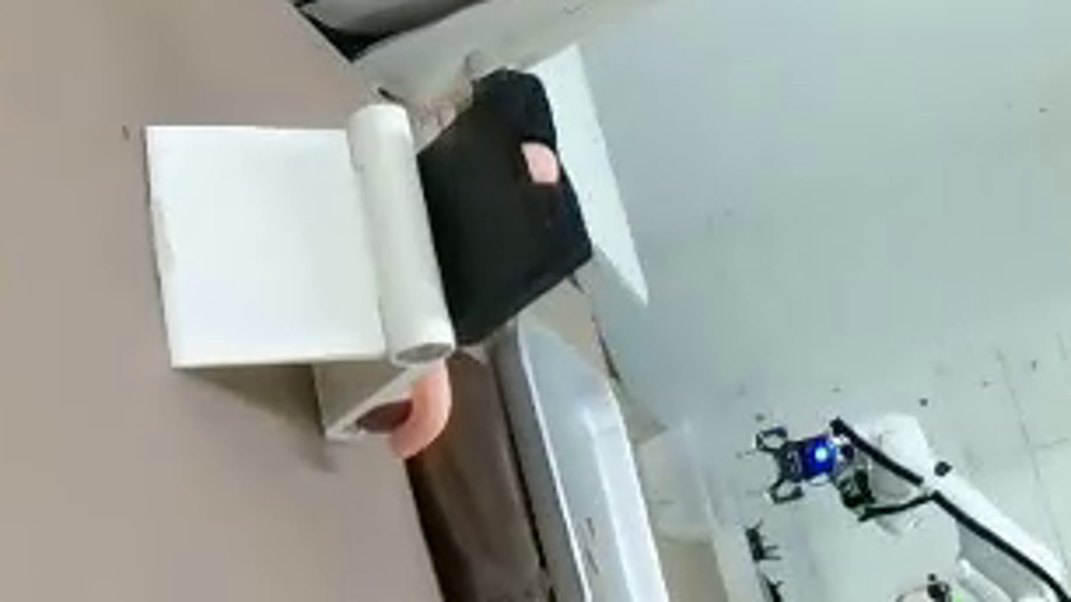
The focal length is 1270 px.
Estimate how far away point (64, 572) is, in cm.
34.1
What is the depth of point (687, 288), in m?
4.19
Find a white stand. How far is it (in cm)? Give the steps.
Location: (292, 229)
Opposite edges: (161, 290), (436, 264)
Apparent size = sqrt((436 - 161)^2 + (290 - 264)^2) = 276 px
Real size: about 10.7 cm
Distance from the camera = focal length * real size / apparent size = 1270 * 10.7 / 276 = 49.2 cm
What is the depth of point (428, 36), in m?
0.88
